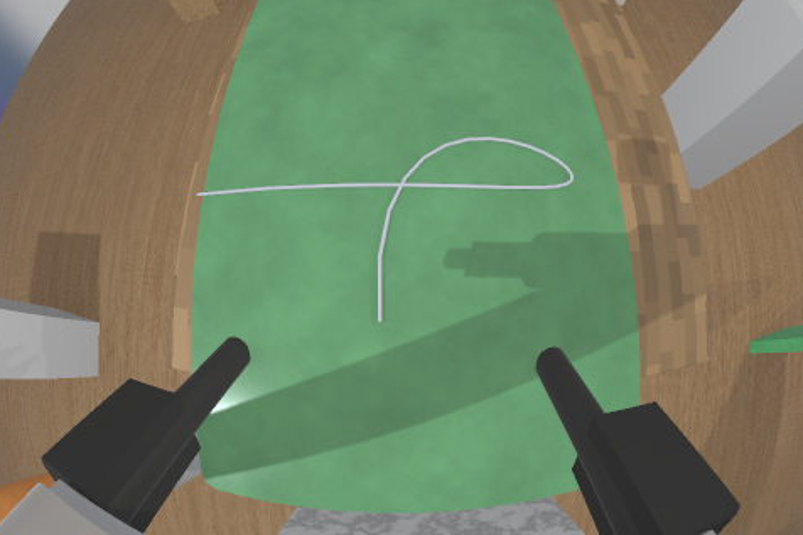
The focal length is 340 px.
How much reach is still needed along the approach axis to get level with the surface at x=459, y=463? ~72 millimetres
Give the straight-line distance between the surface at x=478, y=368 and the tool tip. ~143 millimetres
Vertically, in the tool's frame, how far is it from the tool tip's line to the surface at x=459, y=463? 146 millimetres down
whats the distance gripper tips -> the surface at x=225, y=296 ~199 millimetres
